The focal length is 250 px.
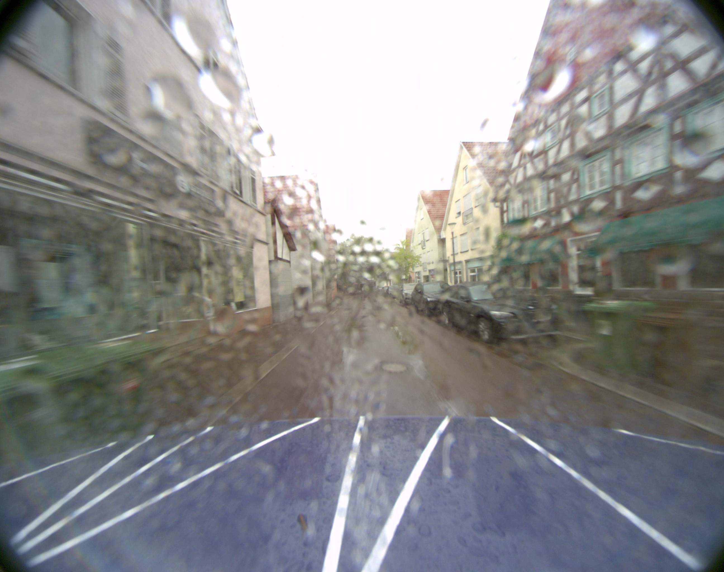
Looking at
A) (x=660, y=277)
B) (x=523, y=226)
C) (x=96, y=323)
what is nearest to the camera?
(x=96, y=323)

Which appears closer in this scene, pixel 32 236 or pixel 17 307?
pixel 17 307

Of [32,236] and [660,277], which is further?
[660,277]

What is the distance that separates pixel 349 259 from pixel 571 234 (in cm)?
4131

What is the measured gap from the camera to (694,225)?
6.38 meters

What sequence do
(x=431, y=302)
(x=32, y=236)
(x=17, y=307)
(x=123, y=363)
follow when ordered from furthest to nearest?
(x=431, y=302) → (x=32, y=236) → (x=17, y=307) → (x=123, y=363)

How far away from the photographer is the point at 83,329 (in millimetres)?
4667

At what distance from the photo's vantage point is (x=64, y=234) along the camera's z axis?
18.3 ft

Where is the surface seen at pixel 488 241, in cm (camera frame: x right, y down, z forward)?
(832, -312, 1685)

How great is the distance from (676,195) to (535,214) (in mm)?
4967

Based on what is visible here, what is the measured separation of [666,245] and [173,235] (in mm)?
12067

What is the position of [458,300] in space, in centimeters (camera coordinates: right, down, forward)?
(299, 38, 801)

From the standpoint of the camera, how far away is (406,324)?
393 inches

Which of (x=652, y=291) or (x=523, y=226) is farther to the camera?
(x=523, y=226)

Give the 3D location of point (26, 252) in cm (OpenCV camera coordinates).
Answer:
(-493, -53, 372)

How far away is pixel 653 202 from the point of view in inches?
294

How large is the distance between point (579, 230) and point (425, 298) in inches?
255

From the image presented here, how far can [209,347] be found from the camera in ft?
21.2

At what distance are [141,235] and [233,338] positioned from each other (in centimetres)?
383

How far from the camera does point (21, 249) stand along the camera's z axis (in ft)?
12.1

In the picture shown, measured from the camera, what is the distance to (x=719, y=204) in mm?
6162

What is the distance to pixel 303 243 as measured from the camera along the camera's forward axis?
1813 cm

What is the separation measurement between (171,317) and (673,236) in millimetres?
13296
